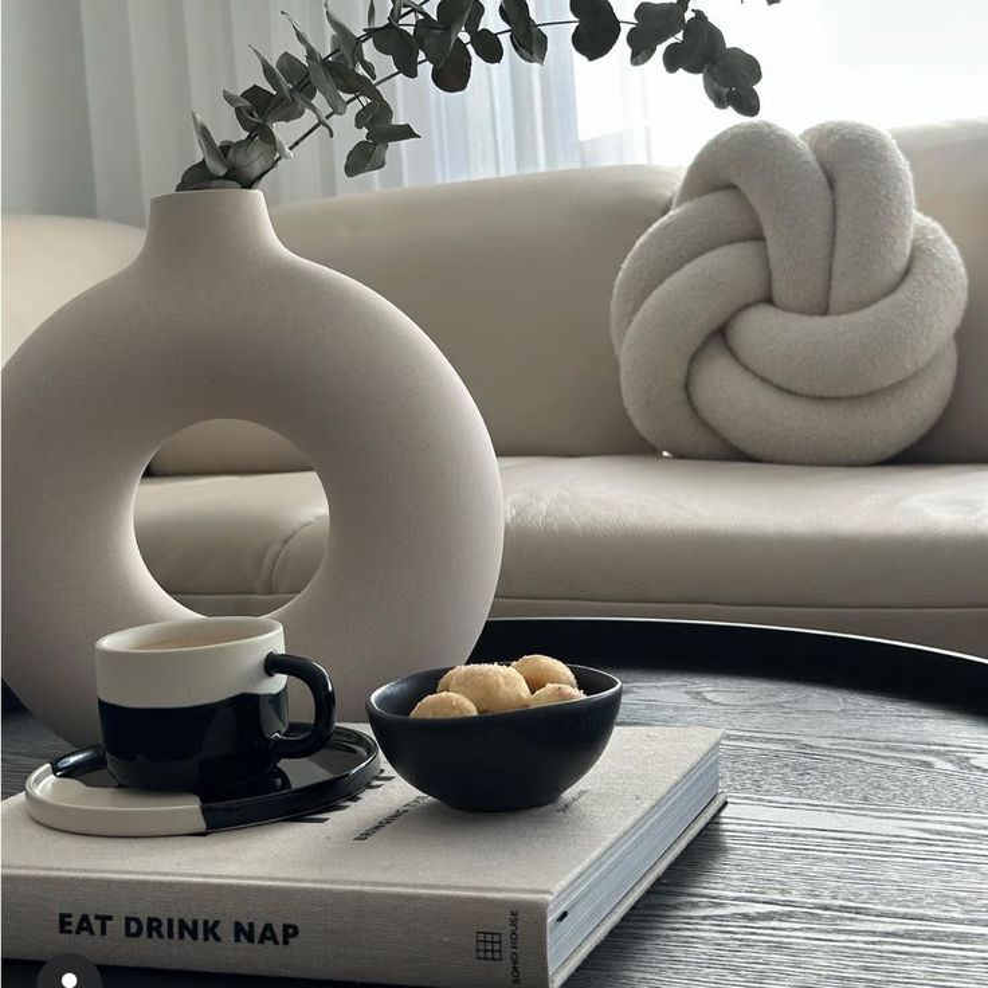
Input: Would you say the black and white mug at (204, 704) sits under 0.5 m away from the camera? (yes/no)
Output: No
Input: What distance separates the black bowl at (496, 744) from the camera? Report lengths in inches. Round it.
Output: 34 in
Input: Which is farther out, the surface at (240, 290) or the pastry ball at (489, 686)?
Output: The surface at (240, 290)
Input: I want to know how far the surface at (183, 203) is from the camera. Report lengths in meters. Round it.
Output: 1.13 m
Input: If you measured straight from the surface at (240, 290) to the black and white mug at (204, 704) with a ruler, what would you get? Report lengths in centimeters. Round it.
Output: 29 cm
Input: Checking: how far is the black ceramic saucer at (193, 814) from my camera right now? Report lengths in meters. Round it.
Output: 0.88 m
